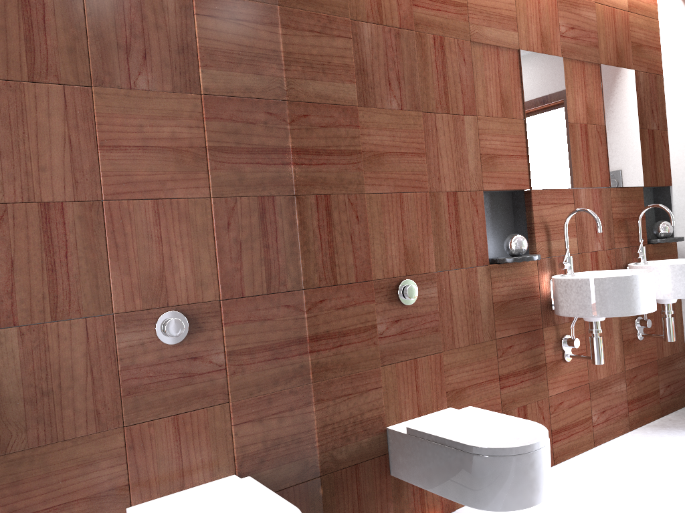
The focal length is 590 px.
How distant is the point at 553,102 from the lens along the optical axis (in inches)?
45.2

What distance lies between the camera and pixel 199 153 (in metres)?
1.81

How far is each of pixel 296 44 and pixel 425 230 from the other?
0.83 metres

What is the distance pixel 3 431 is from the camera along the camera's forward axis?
1495 mm

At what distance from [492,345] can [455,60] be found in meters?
0.65

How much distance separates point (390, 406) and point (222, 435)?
21.4 inches

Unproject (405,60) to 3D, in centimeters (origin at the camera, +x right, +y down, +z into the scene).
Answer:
(16, -49, 148)

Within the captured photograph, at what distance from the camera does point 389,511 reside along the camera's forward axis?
5.56 ft

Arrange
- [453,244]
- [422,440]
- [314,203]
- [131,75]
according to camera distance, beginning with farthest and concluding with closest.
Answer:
[314,203] > [131,75] > [422,440] > [453,244]

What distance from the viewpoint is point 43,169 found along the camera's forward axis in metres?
1.57

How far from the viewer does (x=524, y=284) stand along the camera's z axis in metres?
1.24

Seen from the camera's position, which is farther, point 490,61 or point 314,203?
point 314,203

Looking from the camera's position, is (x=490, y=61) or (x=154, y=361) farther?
(x=154, y=361)

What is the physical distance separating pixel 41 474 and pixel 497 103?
4.76 ft

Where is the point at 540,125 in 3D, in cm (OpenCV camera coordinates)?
(39, -26, 118)

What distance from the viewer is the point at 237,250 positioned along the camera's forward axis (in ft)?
6.11

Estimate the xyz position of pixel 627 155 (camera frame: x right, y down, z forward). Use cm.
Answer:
(50, -18, 104)

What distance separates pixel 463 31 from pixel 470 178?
0.33 m

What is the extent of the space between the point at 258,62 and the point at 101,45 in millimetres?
484

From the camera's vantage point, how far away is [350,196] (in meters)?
1.73

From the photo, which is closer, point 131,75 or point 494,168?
point 494,168

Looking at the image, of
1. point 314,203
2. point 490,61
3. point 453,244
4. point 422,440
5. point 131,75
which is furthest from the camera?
point 314,203

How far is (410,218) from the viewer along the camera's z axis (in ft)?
4.98
